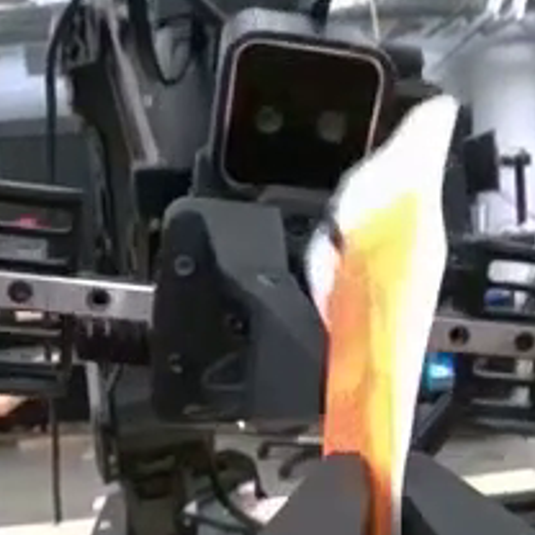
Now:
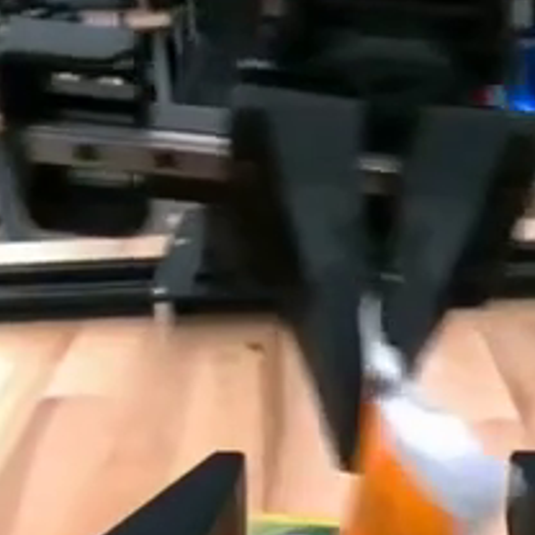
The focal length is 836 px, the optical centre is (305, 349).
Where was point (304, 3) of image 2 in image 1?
moved
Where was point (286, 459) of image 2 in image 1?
out of view
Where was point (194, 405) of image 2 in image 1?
out of view
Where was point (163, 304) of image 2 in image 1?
out of view
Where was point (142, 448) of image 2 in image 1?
out of view
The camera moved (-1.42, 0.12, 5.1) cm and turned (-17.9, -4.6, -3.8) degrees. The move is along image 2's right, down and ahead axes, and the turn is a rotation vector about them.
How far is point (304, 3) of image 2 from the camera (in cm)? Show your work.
In image 1: it moved, so can't triangulate
Depth ≈ 19.6 cm
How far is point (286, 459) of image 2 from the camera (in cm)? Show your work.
In image 1: out of view, so can't triangulate
Depth ≈ 43.1 cm
